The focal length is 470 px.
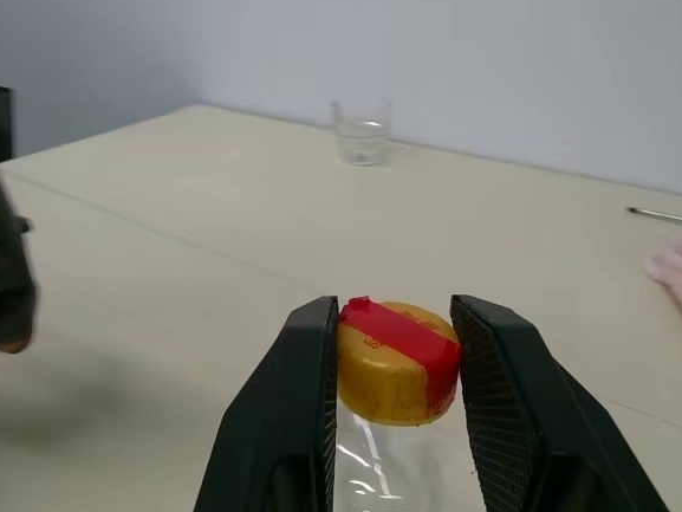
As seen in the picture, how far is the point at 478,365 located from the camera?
0.081 m

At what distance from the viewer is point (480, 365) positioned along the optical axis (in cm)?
7.9

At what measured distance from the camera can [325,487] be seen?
0.201 feet

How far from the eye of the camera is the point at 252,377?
0.070 metres

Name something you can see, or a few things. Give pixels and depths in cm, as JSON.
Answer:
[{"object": "yellow cap", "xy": [397, 360], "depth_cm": 8.4}]

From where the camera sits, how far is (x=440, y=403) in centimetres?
8.5

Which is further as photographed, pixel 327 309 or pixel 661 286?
pixel 661 286

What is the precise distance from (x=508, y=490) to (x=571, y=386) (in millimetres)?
18

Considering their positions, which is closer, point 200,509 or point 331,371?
point 200,509

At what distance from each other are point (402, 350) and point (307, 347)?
0.067 feet

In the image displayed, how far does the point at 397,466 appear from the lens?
255 millimetres

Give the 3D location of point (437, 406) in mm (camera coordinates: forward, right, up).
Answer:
(85, 18, -28)

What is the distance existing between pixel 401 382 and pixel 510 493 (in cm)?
2.4

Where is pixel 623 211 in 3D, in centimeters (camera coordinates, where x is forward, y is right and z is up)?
(54.6, 33.6, 5.3)

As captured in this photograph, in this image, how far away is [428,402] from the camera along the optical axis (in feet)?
0.274

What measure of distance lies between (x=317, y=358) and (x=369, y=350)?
18mm

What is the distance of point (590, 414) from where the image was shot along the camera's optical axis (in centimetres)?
6.2
